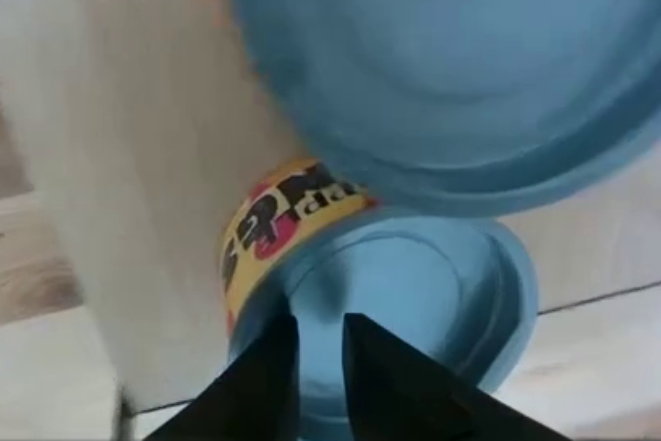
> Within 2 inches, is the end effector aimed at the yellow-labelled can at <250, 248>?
yep
